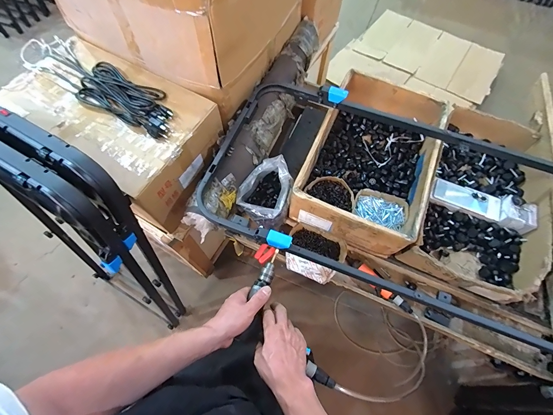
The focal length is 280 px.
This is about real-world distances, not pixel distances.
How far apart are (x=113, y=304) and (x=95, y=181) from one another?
1.110 m

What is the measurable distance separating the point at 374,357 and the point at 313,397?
0.958m

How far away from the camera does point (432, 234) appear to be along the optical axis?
2.877ft

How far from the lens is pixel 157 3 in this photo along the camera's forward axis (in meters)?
0.618

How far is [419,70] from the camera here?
2.015m

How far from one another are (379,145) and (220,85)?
0.595 m

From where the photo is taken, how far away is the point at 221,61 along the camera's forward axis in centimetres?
70.6

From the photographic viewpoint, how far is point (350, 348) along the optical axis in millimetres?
1299

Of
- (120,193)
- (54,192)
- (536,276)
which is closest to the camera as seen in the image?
(54,192)

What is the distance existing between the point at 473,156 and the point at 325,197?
0.586m

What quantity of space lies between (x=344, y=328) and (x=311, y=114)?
3.515 feet

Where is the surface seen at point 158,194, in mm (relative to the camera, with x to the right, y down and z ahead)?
(-304, -34, 720)

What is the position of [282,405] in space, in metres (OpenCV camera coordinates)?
(0.010, 0.320, 0.451)

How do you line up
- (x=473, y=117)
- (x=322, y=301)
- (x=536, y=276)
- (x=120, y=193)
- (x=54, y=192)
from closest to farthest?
(x=54, y=192)
(x=120, y=193)
(x=536, y=276)
(x=473, y=117)
(x=322, y=301)

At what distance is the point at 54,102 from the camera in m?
0.766

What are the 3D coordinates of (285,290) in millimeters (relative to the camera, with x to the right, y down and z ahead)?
(50, 447, 1511)

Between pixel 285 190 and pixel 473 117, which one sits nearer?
pixel 285 190

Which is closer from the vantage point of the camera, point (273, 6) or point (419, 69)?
point (273, 6)

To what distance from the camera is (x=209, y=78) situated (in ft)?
2.465

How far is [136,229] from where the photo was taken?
28.66 inches

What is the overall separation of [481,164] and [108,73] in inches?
49.41

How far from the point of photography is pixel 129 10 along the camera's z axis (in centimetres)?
66.5

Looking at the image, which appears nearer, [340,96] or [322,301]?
[340,96]
